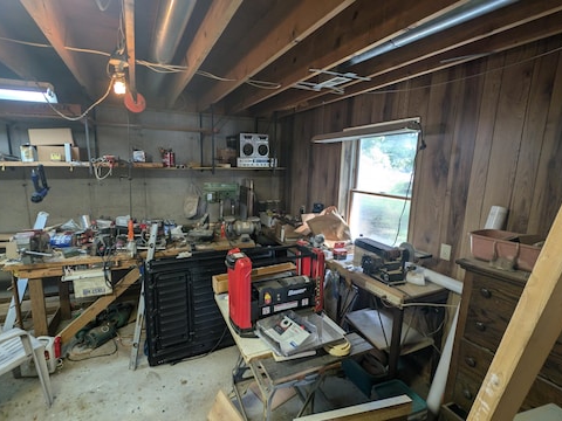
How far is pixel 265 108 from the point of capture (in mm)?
3539

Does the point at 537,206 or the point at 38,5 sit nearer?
the point at 38,5

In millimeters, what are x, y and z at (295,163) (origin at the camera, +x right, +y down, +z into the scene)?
(189, -655, 3893)

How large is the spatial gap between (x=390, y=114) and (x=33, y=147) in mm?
3379

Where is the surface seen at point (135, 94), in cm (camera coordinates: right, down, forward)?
(-125, -100, 234)

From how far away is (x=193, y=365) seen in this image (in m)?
2.37

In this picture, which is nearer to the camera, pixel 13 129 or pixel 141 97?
pixel 141 97

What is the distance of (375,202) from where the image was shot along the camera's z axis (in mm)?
2818

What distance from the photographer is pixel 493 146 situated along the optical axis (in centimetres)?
181

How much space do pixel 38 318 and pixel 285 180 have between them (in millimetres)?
3155

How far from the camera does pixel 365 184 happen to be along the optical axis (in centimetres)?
292

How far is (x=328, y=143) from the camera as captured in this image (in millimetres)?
3229

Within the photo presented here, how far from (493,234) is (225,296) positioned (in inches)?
63.5

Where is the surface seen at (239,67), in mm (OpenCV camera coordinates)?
(-326, -1102, 2145)

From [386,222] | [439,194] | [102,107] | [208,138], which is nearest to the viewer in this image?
[439,194]

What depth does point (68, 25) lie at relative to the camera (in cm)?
178

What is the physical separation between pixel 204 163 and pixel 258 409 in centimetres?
290

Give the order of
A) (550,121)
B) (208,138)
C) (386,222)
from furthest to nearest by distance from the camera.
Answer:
(208,138)
(386,222)
(550,121)

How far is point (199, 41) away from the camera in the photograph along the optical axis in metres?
1.70

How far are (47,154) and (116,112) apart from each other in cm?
93

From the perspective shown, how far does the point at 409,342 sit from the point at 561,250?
1984 millimetres

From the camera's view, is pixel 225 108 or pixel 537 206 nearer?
pixel 537 206

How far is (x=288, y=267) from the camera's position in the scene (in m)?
1.79
